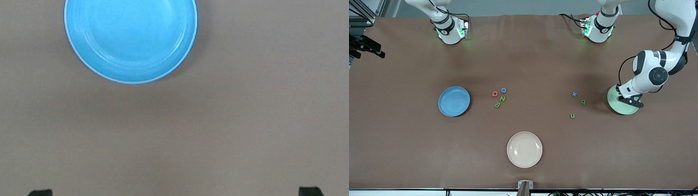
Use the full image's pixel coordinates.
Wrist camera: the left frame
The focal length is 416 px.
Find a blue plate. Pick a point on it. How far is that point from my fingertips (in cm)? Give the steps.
Where the fingertips would meet: pixel (176, 195), depth ≈ 16.4 cm
Blue plate: pixel (131, 15), depth ≈ 63.3 cm
Ahead = object depth − fingertip depth = 63.3 − 16.4 = 46.9 cm
Right of the fingertips ≈ -10.0 cm
Down from the fingertips ≈ -10.4 cm
Total distance = √(ahead² + right² + down²) = √(46.9² + (-10.0)² + (-10.4)²) = 49.1 cm
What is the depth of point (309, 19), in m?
0.627
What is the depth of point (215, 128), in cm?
66.5
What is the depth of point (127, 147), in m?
0.678
